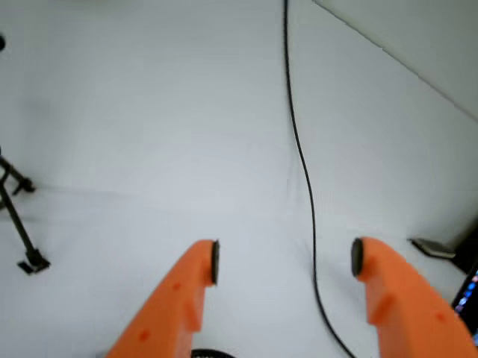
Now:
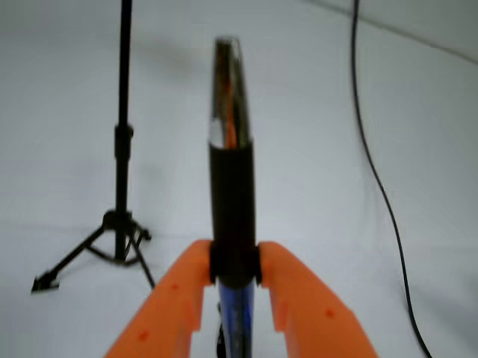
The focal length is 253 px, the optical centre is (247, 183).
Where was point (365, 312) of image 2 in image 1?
[275, 277]
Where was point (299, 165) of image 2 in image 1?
[227, 126]
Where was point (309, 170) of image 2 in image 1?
[238, 134]
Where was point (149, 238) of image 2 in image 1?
[31, 189]
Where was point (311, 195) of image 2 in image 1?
[237, 162]
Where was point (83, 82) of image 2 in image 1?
out of view
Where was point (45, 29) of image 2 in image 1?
out of view
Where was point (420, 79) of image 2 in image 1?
[350, 59]
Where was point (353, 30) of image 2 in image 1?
out of view
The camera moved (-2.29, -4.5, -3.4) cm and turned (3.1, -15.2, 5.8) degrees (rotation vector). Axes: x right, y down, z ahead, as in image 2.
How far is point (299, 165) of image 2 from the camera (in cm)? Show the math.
Match in image 1: (227, 126)
Lens distortion: small
Corrected for the turn = (227, 126) rotated by (-3.1, 15.2, -5.8) degrees = (289, 139)
Disparity in y = 139 - 165 = -26 px
Pixels from centre = 139 - 183 = -44 px
Depth = (focal length · move down - pixels from centre · move ahead) / disparity = (253 · (-4.5) - (-44) · (-3.4)) / (-26) = (-1138.5 - 149.6) / (-26) = -1288.1 / (-26) = 49.5 cm
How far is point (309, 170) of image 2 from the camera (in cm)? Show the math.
Match in image 1: (238, 134)
Lens distortion: small
Corrected for the turn = (238, 134) rotated by (-3.1, 15.2, -5.8) degrees = (301, 145)
Disparity in y = 145 - 170 = -25 px
Pixels from centre = 145 - 183 = -38 px
Depth = (focal length · move down - pixels from centre · move ahead) / disparity = (253 · (-4.5) - (-38) · (-3.4)) / (-25) = (-1138.5 - 129.2) / (-25) = -1267.7 / (-25) = 50.7 cm
